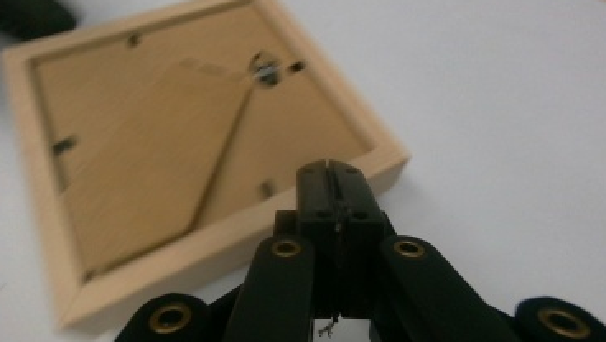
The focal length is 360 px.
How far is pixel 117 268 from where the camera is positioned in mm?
101

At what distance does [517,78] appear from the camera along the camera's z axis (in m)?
0.201

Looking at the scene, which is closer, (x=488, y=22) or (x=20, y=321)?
(x=20, y=321)

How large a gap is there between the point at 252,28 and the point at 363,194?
115mm

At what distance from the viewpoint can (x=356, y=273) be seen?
7.6 cm

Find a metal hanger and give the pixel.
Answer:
[265,68]

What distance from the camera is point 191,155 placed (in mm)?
122

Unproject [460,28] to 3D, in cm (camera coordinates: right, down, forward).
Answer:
(9.5, -8.6, 22.1)

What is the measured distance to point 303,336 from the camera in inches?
1.92

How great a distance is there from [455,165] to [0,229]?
191 mm

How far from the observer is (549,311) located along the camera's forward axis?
5.6 cm

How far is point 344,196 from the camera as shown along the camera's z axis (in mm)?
82

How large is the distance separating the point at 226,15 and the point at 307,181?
0.117m

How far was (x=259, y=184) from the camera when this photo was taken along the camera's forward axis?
123 mm

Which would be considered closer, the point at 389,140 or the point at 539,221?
the point at 389,140

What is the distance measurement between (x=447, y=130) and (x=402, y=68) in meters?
0.045

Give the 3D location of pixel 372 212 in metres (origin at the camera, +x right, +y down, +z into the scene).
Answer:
(0.015, 0.009, 0.077)

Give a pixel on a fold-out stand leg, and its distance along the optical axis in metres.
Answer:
[165, 143], 0.123 metres

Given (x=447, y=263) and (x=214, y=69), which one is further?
(x=214, y=69)
